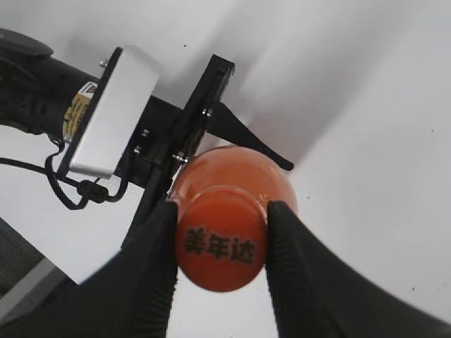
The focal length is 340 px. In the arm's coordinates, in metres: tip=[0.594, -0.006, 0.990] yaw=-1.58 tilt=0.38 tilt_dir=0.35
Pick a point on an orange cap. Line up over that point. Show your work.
Orange cap: pixel (220, 239)
Spot straight below the gripper: (223, 228)
Error right in the image ≈ 0.002 m
Error up in the image ≈ 0.002 m
Image right, in the arm's axes = (cos(yaw), sin(yaw)) = (cos(-1.58), sin(-1.58)) = (-0.009, -1.000)
Image up, in the arm's axes = (-sin(yaw), cos(yaw)) = (1.000, -0.009)
Move = error right × image right + error up × image up = 0.002 × (-0.009, -1.000) + 0.002 × (1.000, -0.009) = (0.002, -0.002) m
New position = tip + move = (0.594, -0.006) + (0.002, -0.002) = (0.596, -0.008) m
Length of the move = √(0.002² + (-0.002)²) = 0.003 m
Lined up before moving (within 0.02 m)? 0.003 < 0.02, so yes
